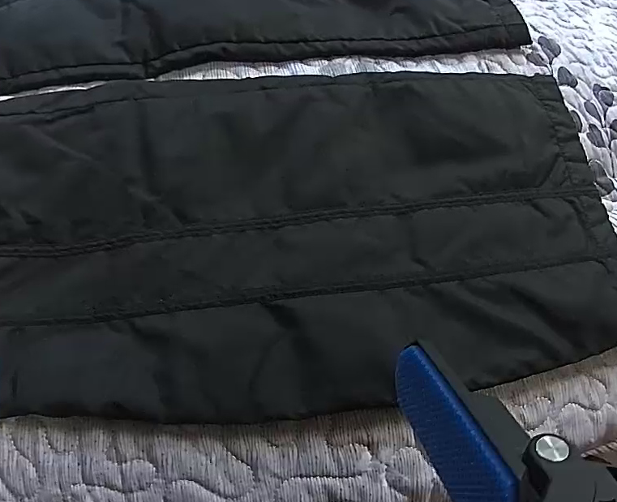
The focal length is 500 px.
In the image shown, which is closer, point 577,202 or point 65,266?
point 65,266

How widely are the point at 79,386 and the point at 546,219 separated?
270mm

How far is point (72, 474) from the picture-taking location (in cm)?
19.0

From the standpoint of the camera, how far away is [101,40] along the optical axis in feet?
1.01

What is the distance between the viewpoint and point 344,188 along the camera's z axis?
27.0 cm

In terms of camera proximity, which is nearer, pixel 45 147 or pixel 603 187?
pixel 45 147

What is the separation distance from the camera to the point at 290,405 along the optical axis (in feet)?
0.71

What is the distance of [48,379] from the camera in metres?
0.20

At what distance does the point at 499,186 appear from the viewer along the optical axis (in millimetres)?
283

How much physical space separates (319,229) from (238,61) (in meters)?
0.14

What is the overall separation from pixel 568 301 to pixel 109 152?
0.900ft

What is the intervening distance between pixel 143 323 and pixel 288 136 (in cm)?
13.1

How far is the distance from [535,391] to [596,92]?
0.26 meters

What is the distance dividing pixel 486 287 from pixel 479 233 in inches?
1.24

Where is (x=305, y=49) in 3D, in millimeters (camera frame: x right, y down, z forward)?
(2, -137, 322)

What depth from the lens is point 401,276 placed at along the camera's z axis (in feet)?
0.82

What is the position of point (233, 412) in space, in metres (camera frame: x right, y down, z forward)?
(-0.031, 0.072, 0.212)

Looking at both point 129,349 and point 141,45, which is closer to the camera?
point 129,349

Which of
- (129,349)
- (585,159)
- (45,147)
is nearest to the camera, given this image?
(129,349)

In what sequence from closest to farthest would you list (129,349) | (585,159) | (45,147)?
(129,349), (45,147), (585,159)

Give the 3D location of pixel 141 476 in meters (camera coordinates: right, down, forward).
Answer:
(-0.069, 0.103, 0.197)

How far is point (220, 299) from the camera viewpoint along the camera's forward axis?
23.4cm

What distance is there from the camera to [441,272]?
0.26 m
